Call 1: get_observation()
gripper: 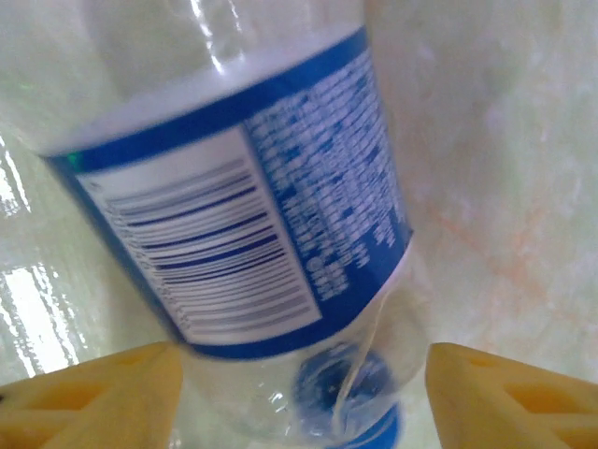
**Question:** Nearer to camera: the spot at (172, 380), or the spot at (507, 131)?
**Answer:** It's the spot at (172, 380).

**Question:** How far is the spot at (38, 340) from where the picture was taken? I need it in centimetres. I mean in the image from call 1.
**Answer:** I'd estimate 9.9 centimetres.

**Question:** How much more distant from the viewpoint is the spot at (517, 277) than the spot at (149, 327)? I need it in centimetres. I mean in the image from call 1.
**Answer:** It's 4.1 centimetres deeper.

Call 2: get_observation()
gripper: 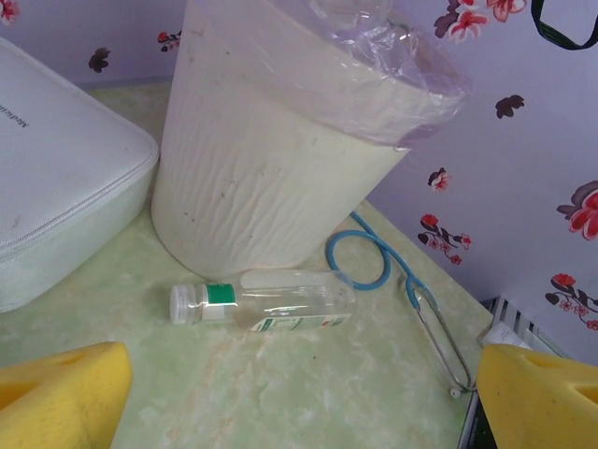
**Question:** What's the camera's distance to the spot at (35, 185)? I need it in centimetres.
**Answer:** Roughly 30.6 centimetres.

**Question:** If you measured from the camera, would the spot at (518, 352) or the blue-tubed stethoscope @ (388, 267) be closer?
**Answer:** The nearer one is the spot at (518, 352).

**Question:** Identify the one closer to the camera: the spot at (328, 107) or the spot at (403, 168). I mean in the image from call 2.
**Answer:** The spot at (328, 107) is nearer the lens.

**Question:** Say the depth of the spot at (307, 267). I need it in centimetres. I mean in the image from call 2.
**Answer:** Close to 51.6 centimetres.

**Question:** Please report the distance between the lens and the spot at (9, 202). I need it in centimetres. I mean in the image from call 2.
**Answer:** The spot at (9, 202) sits about 28.6 centimetres away.

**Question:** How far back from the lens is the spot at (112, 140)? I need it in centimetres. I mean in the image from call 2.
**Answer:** Depth: 37.9 centimetres.

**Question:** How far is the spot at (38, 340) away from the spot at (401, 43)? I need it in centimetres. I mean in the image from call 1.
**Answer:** They're about 13.6 centimetres apart.

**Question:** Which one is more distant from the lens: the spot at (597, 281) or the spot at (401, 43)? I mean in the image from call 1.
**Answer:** The spot at (597, 281) is the more distant one.

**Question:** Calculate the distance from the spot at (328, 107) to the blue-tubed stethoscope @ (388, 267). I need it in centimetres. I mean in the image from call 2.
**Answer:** Around 39.0 centimetres, point to point.

